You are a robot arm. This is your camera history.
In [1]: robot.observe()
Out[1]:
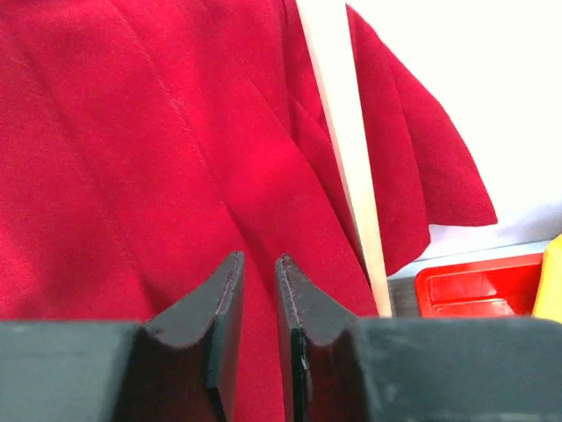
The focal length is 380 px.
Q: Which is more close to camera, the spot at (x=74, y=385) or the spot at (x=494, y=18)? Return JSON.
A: {"estimate": "spot at (x=74, y=385)"}
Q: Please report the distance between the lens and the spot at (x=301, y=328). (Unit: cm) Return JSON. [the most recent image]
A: {"estimate_cm": 7.6}
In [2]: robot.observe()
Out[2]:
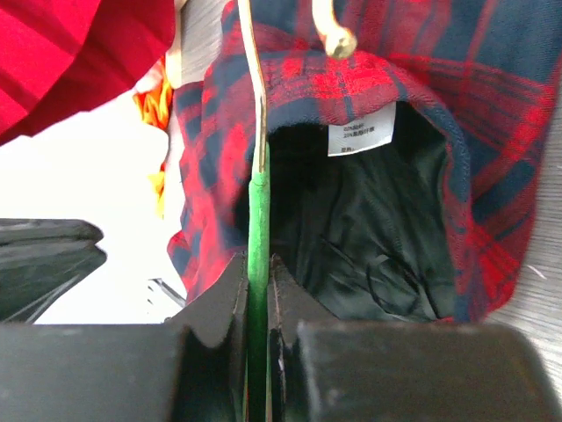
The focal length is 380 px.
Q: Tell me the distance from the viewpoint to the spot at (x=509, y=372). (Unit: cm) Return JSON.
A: {"estimate_cm": 3.2}
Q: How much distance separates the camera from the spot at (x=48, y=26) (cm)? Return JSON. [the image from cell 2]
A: {"estimate_cm": 46.7}
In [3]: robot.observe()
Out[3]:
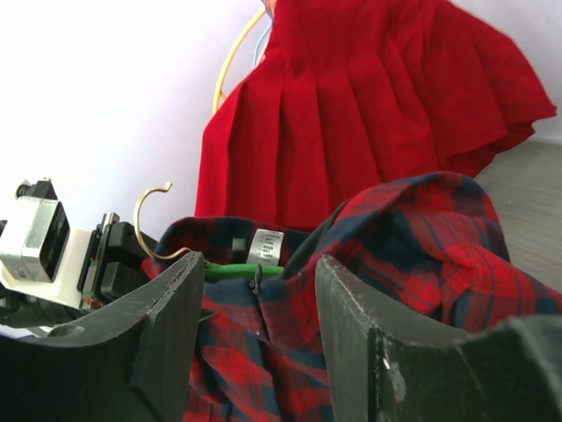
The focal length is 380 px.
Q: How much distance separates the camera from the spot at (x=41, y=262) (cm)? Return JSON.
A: {"estimate_cm": 21.5}
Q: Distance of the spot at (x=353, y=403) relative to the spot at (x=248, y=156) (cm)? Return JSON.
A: {"estimate_cm": 56.0}
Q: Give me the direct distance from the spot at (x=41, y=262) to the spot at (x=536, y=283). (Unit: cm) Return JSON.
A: {"estimate_cm": 30.5}
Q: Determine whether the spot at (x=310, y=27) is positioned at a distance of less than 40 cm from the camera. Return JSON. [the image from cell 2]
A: {"estimate": true}
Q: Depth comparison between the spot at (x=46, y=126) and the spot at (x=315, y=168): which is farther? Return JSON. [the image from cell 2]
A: {"estimate": "spot at (x=46, y=126)"}
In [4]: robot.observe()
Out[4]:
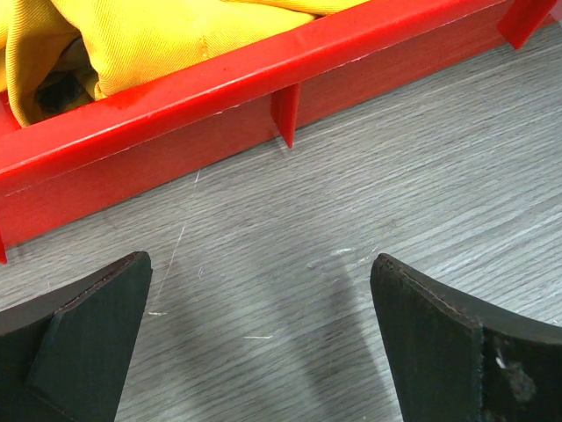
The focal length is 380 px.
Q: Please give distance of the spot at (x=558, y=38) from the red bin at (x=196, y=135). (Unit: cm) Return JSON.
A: {"estimate_cm": 23.0}
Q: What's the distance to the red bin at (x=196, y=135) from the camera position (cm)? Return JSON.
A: {"estimate_cm": 16.1}
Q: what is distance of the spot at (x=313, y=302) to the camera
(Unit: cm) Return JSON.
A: {"estimate_cm": 17.3}
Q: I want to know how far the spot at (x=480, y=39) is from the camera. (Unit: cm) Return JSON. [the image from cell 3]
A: {"estimate_cm": 56.8}
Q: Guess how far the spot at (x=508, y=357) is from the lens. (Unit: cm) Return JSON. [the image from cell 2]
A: {"estimate_cm": 3.3}
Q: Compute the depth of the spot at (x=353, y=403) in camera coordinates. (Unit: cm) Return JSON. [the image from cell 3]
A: {"estimate_cm": 8.8}
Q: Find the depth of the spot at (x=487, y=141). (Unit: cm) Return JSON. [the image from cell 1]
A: {"estimate_cm": 35.9}
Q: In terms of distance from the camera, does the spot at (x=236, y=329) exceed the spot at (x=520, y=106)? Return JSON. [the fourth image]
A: {"estimate": false}
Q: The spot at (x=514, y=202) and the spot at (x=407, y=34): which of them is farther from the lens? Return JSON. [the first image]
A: {"estimate": "spot at (x=514, y=202)"}
